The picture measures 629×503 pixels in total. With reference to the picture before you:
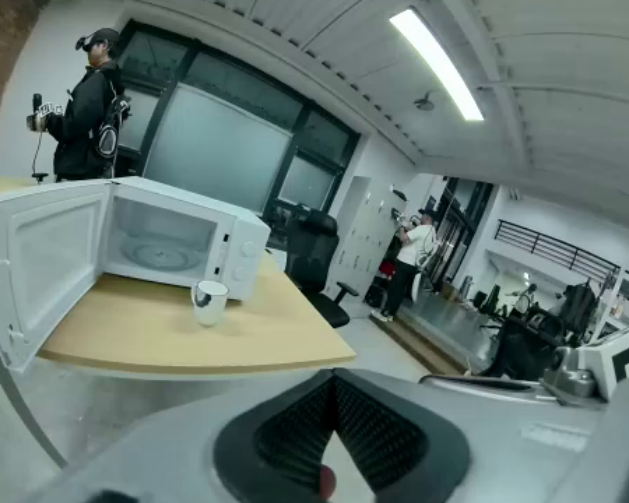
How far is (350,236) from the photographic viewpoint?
9.350 ft

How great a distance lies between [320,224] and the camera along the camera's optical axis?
5.810 ft

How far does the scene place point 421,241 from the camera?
2.627 meters

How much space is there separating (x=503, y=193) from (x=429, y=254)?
5701 millimetres

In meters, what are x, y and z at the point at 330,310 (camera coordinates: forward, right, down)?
(1.540, 0.120, 0.448)

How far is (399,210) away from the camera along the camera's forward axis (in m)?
3.147

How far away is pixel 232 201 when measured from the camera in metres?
2.759

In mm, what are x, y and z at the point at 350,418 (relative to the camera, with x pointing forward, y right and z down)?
(80, 16, 78)

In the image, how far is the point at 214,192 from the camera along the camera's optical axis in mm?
2607

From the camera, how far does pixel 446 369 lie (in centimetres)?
197.5

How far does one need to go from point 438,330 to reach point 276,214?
120.27 inches

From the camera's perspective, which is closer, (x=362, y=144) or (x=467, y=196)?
(x=362, y=144)

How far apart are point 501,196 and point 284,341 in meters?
7.991

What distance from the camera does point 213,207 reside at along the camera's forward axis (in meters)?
0.572

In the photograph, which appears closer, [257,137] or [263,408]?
[263,408]

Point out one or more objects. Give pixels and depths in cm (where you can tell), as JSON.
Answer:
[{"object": "cup", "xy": [208, 302], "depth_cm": 45.2}, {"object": "microwave", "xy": [165, 243], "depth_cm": 71.3}, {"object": "person", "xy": [90, 118]}]

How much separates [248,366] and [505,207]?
832.4 centimetres

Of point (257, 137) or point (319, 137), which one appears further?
point (319, 137)
